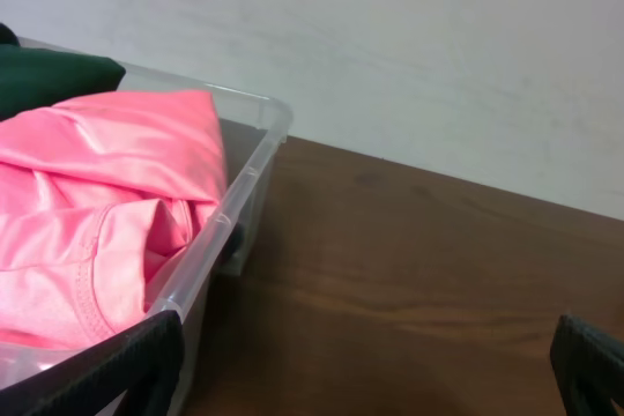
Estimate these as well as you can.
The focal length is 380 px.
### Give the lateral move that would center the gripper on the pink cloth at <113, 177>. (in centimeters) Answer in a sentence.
Taken left-right from the claw, the pink cloth at <113, 177> is located 12.0 centimeters to the left.

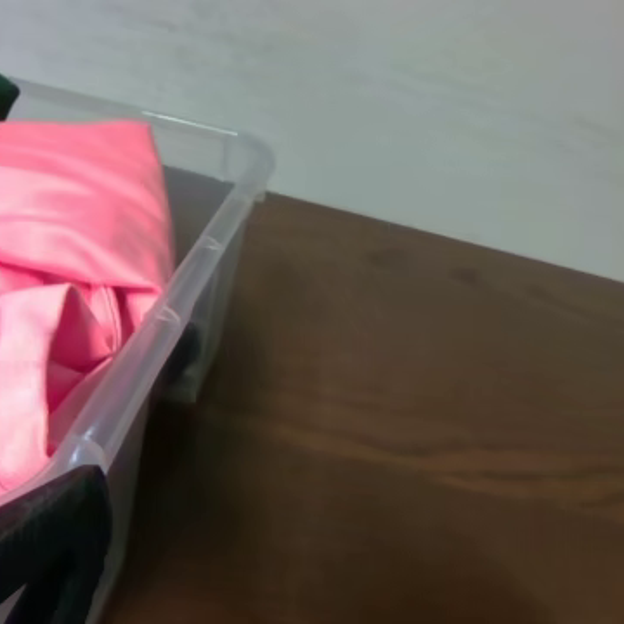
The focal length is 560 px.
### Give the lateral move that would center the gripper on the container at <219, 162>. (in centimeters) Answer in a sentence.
Taken left-right from the claw, the container at <219, 162> is located 9.9 centimeters to the left.

